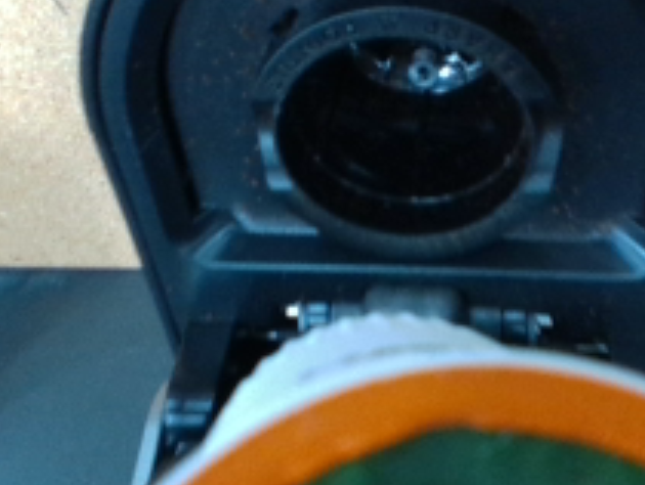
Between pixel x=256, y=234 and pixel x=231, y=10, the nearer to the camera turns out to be pixel x=231, y=10.
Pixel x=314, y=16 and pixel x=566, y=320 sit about 88 millimetres from each other.
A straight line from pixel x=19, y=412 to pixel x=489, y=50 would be 486 millimetres long.
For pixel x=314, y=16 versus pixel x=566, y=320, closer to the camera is pixel x=314, y=16.
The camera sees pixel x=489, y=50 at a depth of 157 millimetres.
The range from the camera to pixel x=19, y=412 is 576 millimetres.
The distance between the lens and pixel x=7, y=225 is 627 millimetres.
